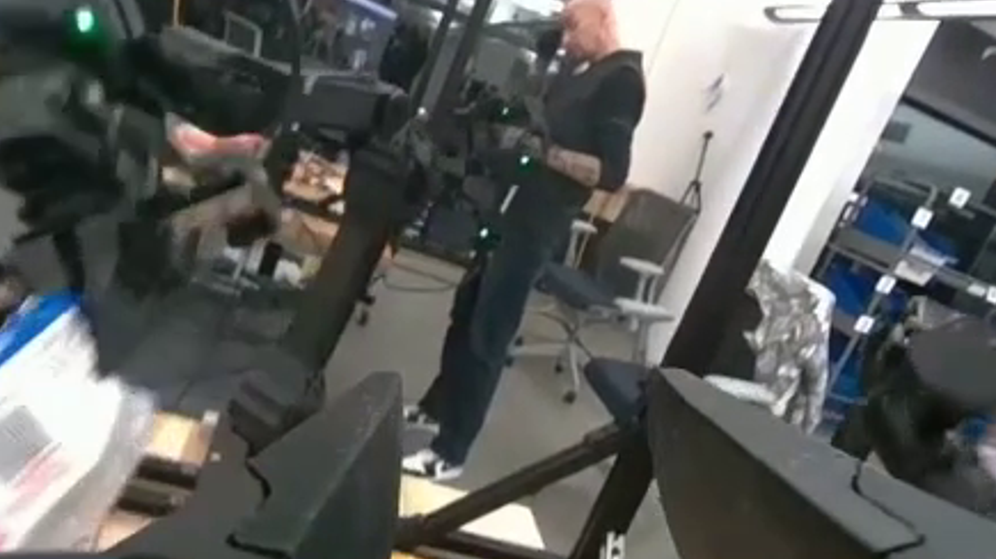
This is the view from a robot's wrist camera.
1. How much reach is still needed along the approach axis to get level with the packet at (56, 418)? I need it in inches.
7.0
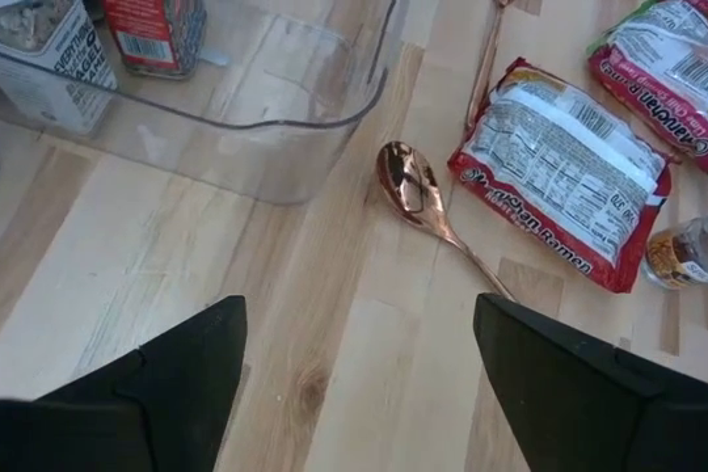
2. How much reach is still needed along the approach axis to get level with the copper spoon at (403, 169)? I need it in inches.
6.6
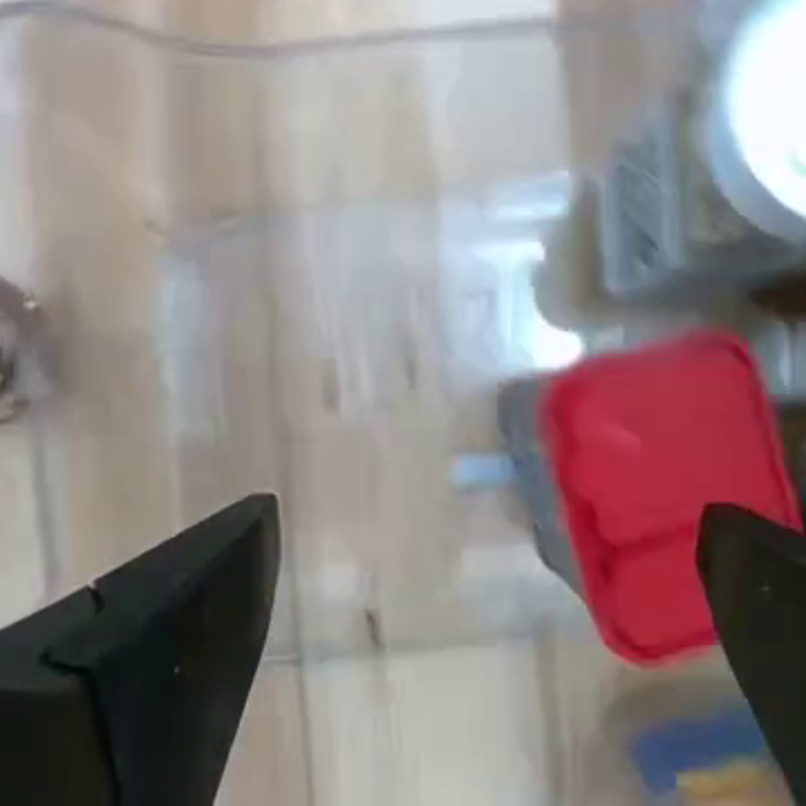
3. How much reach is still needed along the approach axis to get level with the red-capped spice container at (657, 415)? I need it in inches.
1.8
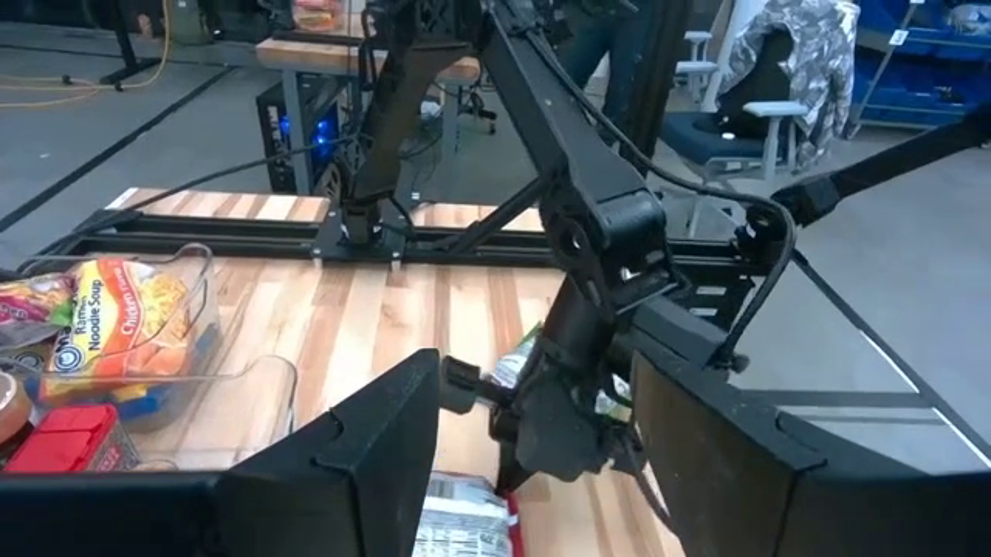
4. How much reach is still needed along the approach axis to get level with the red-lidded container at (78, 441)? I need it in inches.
7.7
